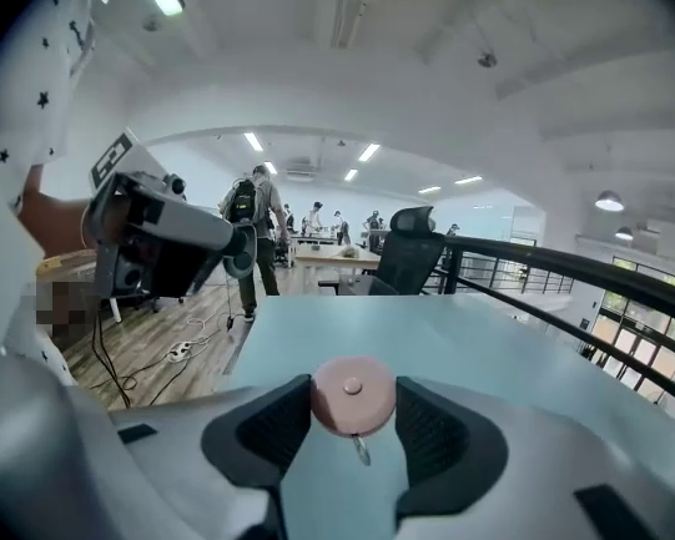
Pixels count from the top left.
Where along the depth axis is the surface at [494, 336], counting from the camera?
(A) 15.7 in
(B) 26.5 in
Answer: A
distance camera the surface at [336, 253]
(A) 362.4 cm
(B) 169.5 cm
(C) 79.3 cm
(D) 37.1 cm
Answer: B
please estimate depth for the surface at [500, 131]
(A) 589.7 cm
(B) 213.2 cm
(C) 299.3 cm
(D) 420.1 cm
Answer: B
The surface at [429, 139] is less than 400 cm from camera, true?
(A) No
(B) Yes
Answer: B
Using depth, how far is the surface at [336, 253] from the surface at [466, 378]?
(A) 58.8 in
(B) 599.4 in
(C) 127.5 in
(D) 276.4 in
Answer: A
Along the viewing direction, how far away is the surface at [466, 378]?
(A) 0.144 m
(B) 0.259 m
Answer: B
